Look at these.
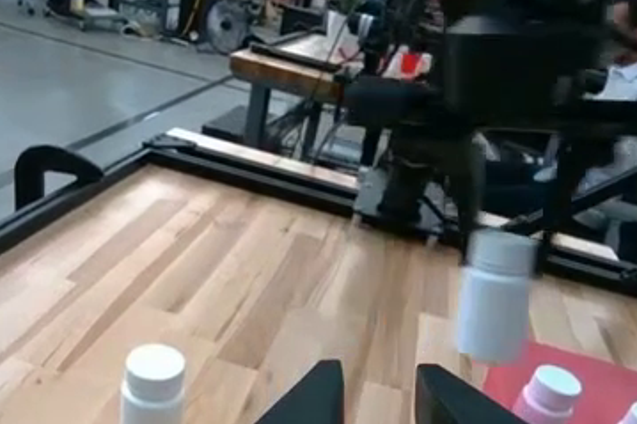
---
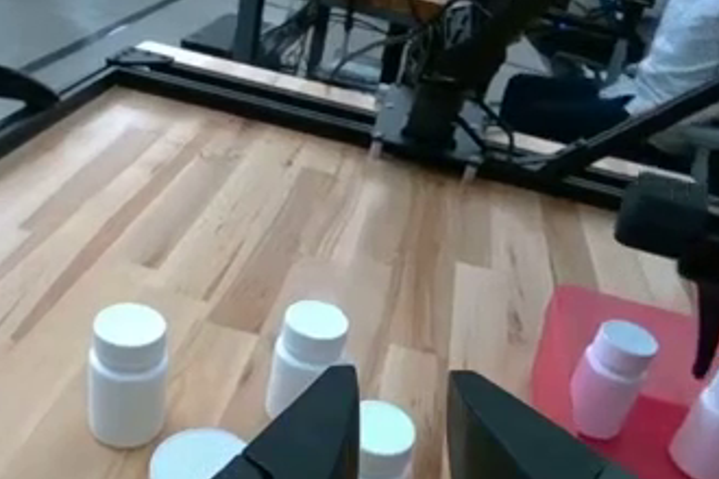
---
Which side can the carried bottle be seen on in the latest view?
Left

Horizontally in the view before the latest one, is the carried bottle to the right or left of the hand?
Right

